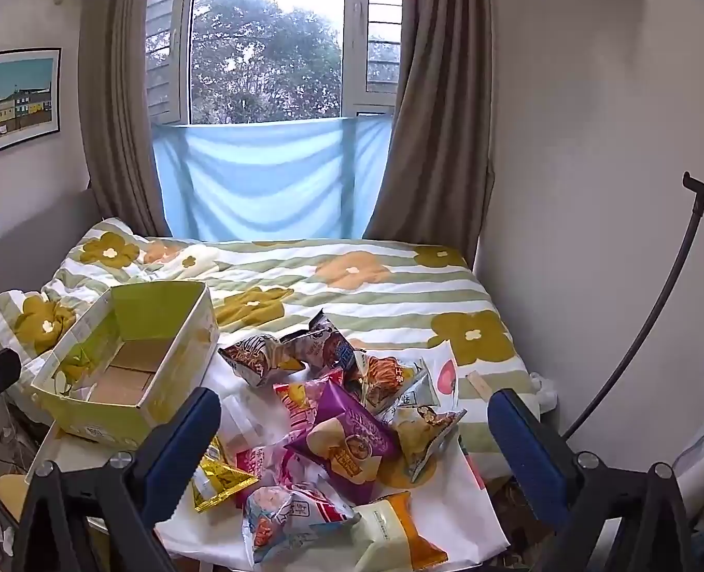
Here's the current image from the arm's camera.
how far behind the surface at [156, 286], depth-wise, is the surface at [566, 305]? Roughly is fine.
Looks like 9 inches.

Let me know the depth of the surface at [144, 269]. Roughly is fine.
The depth is 45 inches.

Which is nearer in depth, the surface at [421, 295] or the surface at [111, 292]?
Going with the surface at [111, 292].

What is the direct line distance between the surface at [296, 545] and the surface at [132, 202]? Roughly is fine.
67 inches

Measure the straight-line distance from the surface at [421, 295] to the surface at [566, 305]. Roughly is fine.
Straight line: 19 inches.

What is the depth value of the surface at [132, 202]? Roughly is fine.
Depth: 53 inches.

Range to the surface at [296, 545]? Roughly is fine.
Its depth is about 9 inches.

